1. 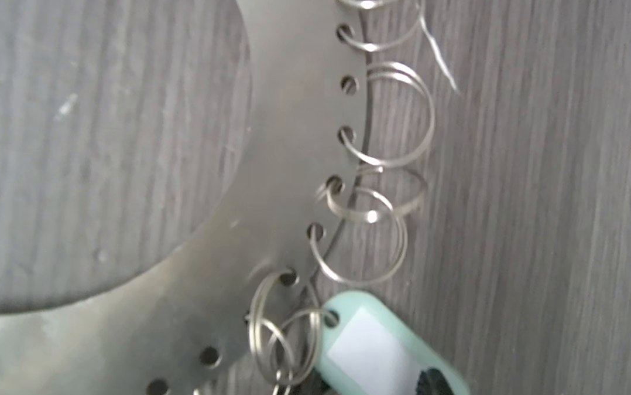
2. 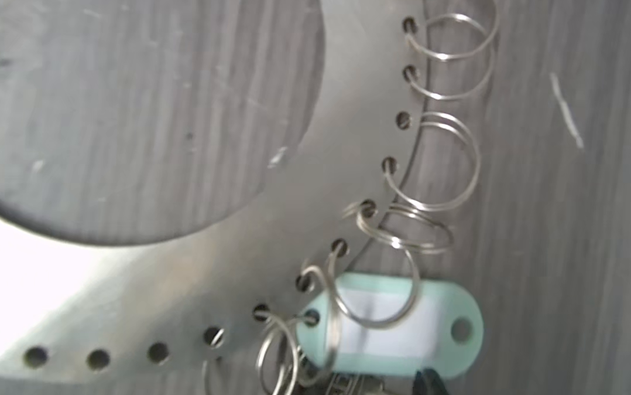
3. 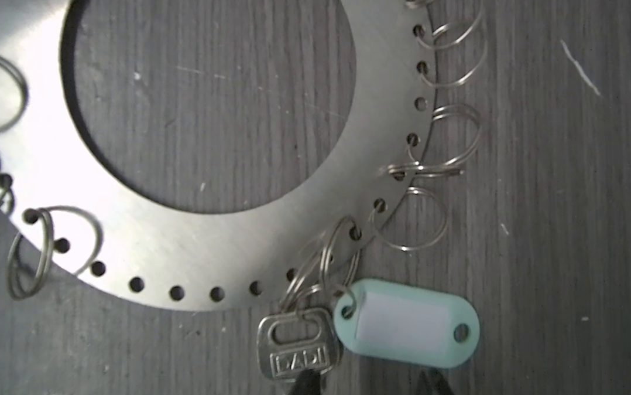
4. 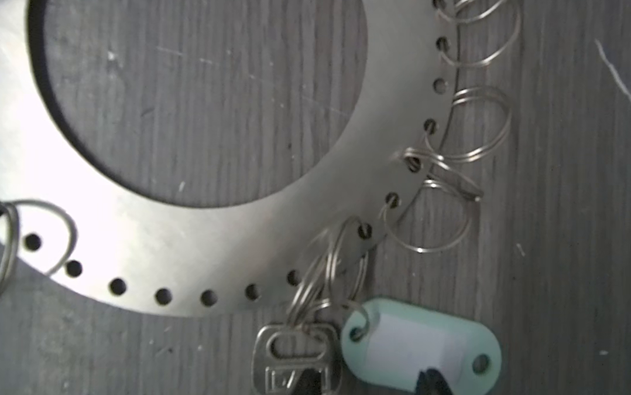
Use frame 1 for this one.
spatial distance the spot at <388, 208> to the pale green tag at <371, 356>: 4 cm.
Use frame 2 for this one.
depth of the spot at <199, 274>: 10 cm.
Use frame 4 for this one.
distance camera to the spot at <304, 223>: 11 cm.
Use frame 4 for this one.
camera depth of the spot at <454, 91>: 11 cm.
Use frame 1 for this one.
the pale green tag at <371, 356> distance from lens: 10 cm.
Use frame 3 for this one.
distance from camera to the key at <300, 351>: 13 cm.
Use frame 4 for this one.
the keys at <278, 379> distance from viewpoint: 12 cm.
